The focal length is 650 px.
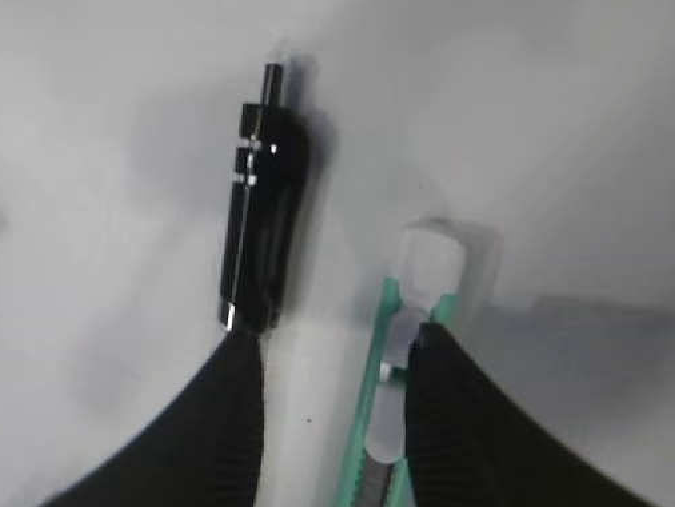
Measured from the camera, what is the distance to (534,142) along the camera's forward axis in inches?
5.36

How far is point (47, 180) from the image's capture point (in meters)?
0.15

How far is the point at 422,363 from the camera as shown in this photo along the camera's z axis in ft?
0.34

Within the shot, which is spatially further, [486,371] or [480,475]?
[486,371]

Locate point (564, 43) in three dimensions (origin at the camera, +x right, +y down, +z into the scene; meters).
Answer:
(0.046, -0.043, 0.132)

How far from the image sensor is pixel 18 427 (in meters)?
0.16

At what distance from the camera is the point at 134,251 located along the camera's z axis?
0.15 meters

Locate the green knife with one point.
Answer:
(400, 350)

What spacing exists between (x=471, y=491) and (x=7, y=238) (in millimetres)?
126

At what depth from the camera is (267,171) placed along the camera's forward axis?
0.446ft

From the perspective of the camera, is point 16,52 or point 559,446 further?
point 16,52

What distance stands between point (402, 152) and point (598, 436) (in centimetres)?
7.4

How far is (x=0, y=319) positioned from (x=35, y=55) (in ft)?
0.21

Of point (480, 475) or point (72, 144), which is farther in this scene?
point (72, 144)

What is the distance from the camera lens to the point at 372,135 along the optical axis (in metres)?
0.14

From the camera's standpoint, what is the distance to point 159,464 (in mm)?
76

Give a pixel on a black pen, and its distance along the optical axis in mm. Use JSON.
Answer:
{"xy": [260, 234], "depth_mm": 138}

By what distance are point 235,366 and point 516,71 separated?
83 mm

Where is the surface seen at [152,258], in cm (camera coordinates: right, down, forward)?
(-4.3, 0.1, 15.2)
